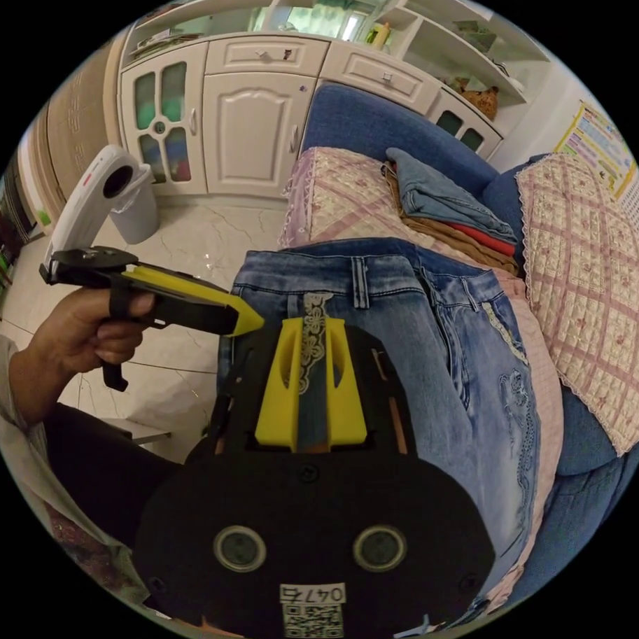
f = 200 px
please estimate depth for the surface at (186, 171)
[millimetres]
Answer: 917
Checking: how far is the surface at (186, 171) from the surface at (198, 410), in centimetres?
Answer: 141.6
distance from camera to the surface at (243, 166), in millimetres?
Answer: 966
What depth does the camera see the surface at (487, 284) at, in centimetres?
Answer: 37.1
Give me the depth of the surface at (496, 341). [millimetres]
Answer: 313
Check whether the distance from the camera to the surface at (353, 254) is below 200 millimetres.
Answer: No
